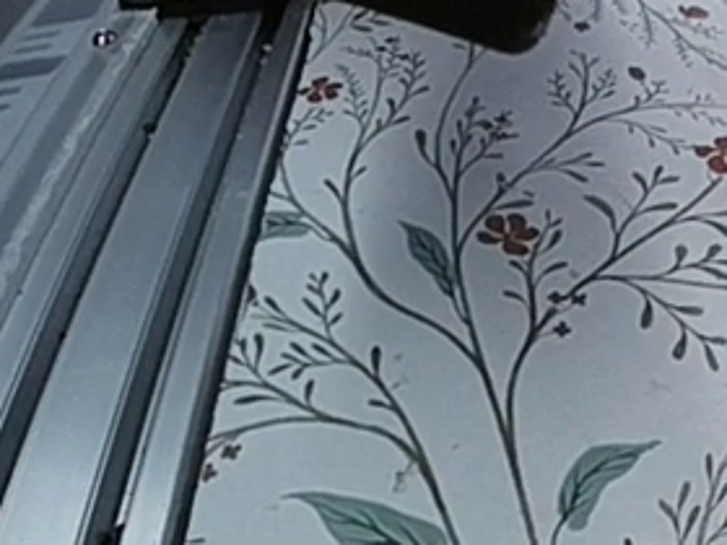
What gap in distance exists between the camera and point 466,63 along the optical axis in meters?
0.293

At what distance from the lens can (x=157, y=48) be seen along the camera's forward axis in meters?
0.319

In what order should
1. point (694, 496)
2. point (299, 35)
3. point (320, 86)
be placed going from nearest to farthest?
1. point (694, 496)
2. point (320, 86)
3. point (299, 35)

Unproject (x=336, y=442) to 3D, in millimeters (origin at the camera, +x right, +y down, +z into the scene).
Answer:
(-6, 35, 181)

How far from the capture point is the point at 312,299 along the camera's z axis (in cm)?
21.3

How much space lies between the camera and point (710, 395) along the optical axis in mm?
183

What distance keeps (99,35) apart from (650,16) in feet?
0.683

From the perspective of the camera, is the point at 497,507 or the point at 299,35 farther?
the point at 299,35

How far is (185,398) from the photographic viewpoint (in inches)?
7.61

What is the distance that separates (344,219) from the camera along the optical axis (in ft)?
0.772

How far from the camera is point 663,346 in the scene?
19.4cm

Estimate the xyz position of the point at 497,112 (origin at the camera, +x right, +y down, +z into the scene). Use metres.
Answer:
(0.041, -0.050, 0.269)

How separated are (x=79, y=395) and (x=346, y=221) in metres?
0.083

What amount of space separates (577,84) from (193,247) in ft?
0.444

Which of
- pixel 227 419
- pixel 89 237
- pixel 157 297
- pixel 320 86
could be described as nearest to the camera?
pixel 227 419

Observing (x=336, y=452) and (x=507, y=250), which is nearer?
(x=336, y=452)

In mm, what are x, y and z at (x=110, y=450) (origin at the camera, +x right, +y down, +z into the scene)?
(-55, 38, 184)

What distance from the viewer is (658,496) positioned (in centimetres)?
16.5

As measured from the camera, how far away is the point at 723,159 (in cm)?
24.6

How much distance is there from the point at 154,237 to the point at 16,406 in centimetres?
6.3

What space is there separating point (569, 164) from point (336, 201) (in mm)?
67

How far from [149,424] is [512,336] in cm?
8.4

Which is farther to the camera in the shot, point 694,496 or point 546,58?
point 546,58
